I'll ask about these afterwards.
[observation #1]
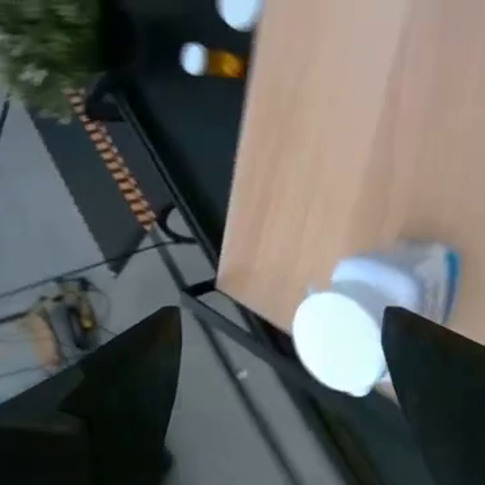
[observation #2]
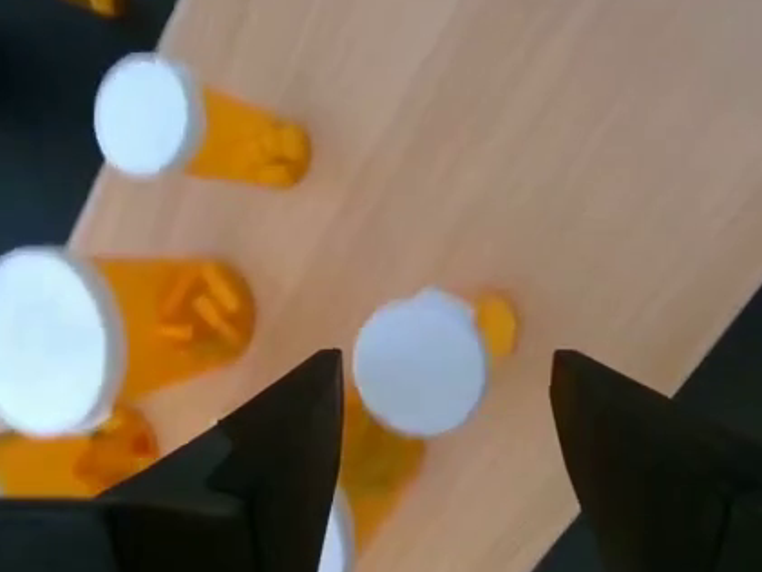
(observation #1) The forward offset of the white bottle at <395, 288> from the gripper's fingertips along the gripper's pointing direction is 49 millimeters.
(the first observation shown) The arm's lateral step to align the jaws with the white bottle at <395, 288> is 43 millimeters to the right.
